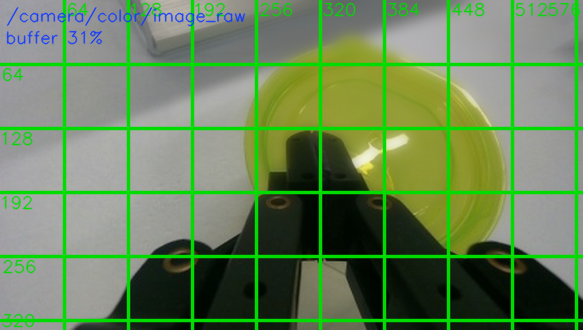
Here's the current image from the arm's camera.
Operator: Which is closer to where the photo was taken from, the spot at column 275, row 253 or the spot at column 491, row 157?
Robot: The spot at column 275, row 253
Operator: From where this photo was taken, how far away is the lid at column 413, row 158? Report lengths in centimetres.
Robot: About 17.0cm
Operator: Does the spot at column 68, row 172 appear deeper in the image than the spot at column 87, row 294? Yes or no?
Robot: Yes
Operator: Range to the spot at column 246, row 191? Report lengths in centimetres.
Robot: About 16.8cm
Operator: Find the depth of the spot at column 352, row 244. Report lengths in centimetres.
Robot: About 8.3cm
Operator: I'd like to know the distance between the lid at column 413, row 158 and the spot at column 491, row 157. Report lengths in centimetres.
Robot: About 4.0cm
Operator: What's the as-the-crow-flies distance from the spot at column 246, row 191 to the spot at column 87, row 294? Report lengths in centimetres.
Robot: About 8.7cm
